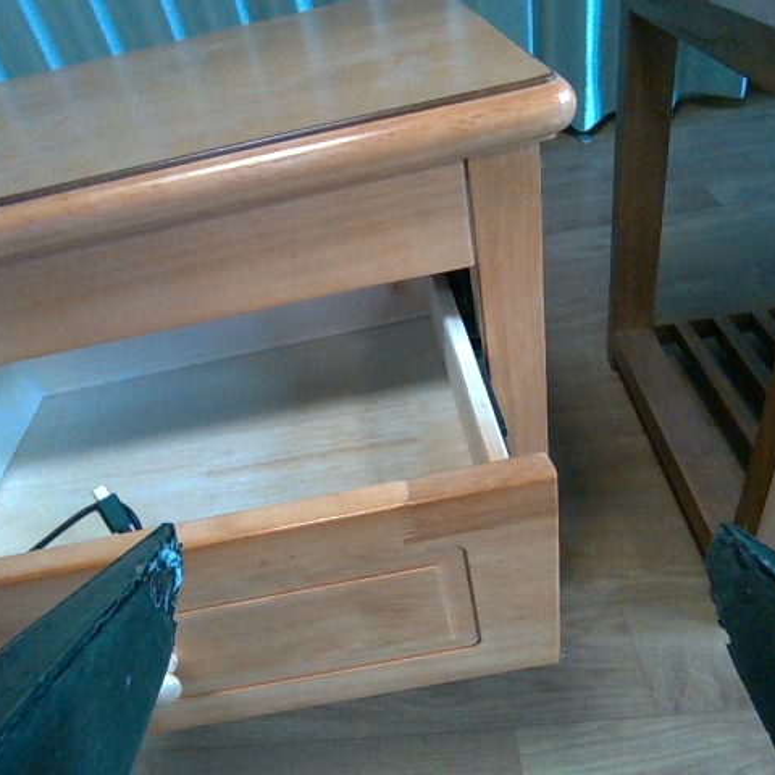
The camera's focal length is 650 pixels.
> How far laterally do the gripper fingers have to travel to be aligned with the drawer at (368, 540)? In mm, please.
12 to the left
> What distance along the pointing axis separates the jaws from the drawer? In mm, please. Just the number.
115
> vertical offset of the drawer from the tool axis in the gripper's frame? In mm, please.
106 down
